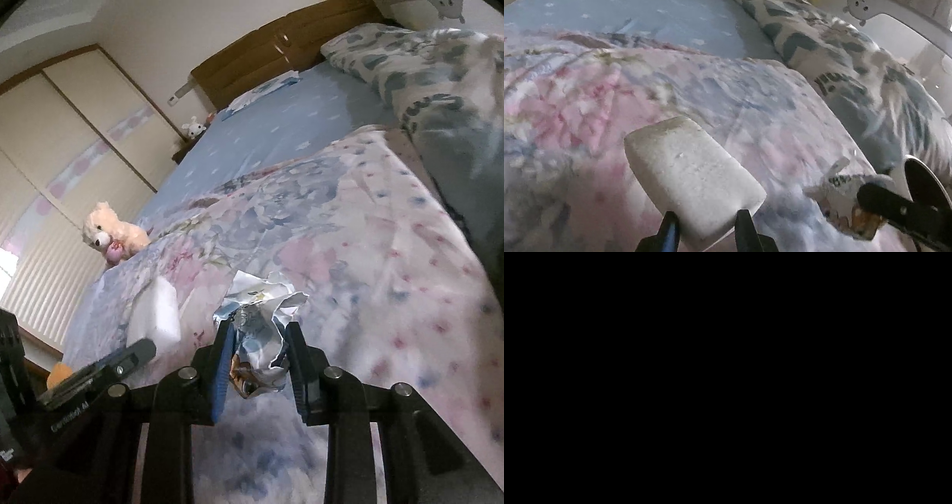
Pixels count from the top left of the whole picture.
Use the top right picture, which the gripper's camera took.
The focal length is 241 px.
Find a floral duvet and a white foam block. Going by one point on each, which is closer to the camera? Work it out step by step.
Floral duvet: at (522, 142), depth ≈ 17.2 cm
White foam block: at (693, 173), depth ≈ 12.5 cm
Comparison: 12.5 < 17.2
Answer: white foam block
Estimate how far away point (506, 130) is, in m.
0.174
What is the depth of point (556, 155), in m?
0.173
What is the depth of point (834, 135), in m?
0.284
